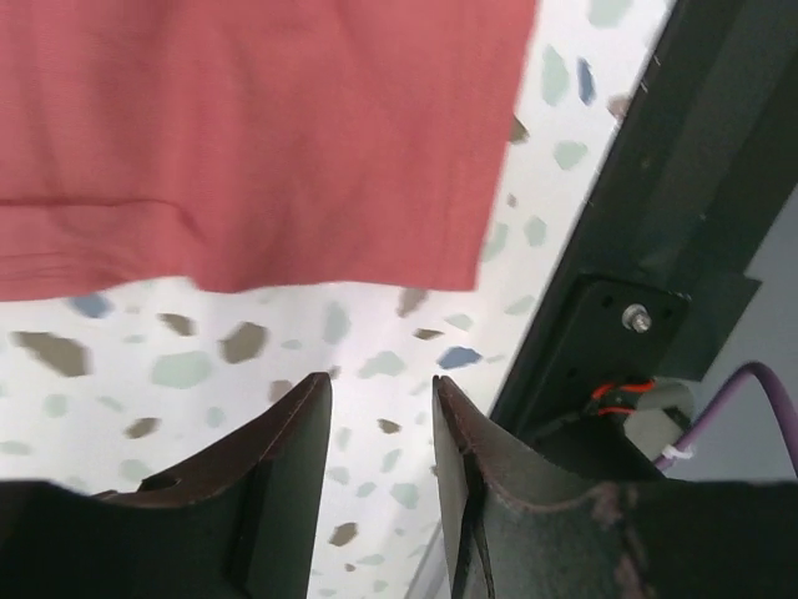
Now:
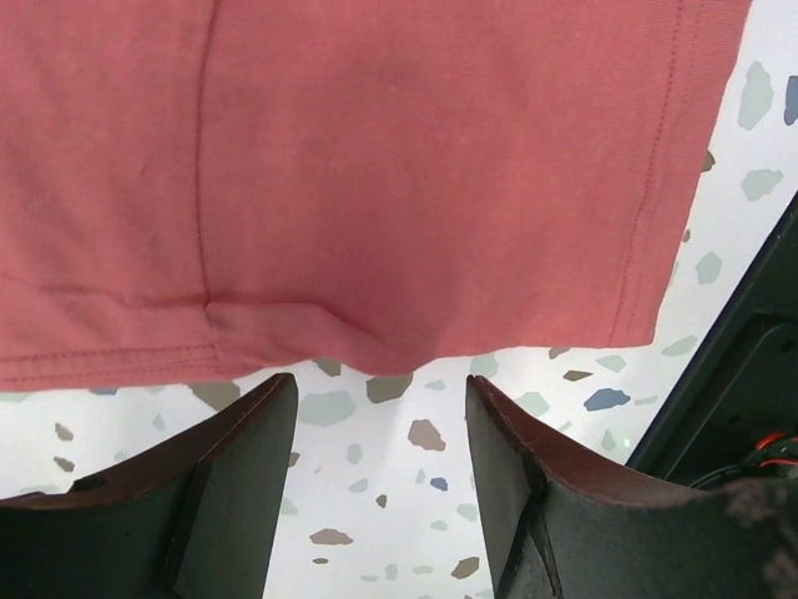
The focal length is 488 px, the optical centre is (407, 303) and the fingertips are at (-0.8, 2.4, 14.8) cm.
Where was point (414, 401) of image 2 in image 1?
[272, 361]
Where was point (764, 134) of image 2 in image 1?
[567, 111]
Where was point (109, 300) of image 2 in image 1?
out of view
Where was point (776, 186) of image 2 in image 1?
[582, 158]
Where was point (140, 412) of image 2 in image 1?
out of view
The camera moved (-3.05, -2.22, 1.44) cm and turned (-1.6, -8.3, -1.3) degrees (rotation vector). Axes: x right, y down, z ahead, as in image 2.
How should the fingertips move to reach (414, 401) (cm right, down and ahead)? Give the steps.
Match in image 1: (272, 361)
Lens distortion: small
With the camera's turn undone = (272, 361) rotated by (1.6, 8.3, 1.3) degrees = (345, 344)
Shift in x = 345 - 414 = -69 px
Pixels from centre = 345 - 407 = -62 px
Depth = (focal length * move right - pixels from centre * move ahead) / shift = (488 * (-3.05) - (-62) * 1.44) / (-69) = (-1488.4 - (-89.28)) / (-69) = -1399.12 / (-69) = 20.3 cm
Right of the camera = (x - centre x) * depth / focal length = (414 - 407) * 20.3 / 488 = 0.3 cm
Down from the camera = (y - centre y) * depth / focal length = (401 - 303) * 20.3 / 488 = 4.1 cm
From the fingertips = (right, down, depth) - fingertips = (0.3, 4.1, 20.3) - (-0.8, 2.4, 14.8) = (1.1, 1.7, 5.5) cm
Between the fingers? no
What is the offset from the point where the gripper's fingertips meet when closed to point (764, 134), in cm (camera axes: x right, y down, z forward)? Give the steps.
Match in image 1: (567, 111)
Lens distortion: small
With the camera's turn undone = (567, 111) rotated by (1.6, 8.3, 1.3) degrees = (657, 87)
Shift in x = 657 - 764 = -107 px
Pixels from centre = 657 - 407 = 250 px
Depth = (focal length * move right - pixels from centre * move ahead) / shift = (488 * (-3.05) - 250 * 1.44) / (-107) = (-1488.4 - 360) / (-107) = -1848.4 / (-107) = 17.3 cm
Right of the camera: about 12.9 cm
Down from the camera: about -6.1 cm
From the fingertips = (right, down, depth) - fingertips = (12.9, -6.1, 17.3) - (-0.8, 2.4, 14.8) = (13.7, -8.5, 2.5) cm
Between the fingers? no
